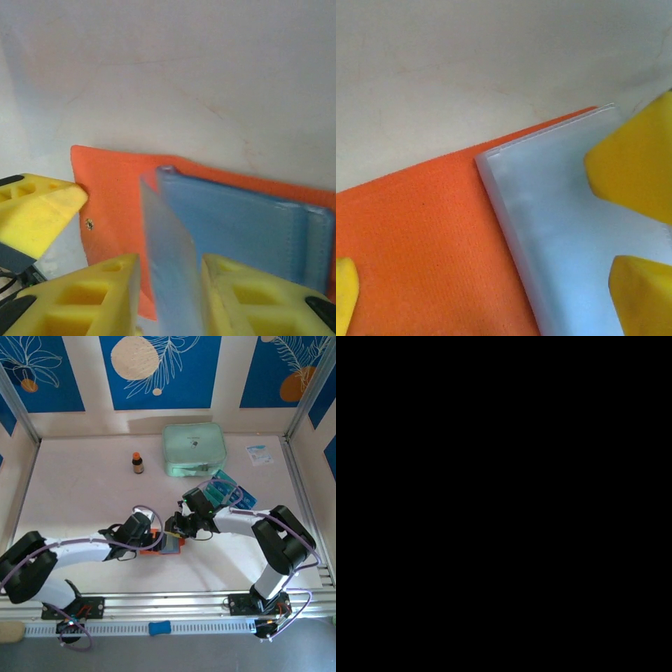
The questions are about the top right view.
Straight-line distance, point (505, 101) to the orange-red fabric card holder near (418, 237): 7.2 cm.
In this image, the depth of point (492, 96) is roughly 13.5 cm.
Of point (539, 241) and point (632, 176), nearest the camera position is point (632, 176).
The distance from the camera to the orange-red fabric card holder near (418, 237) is 11.2 cm.
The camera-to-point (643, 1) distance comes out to 18.0 cm.
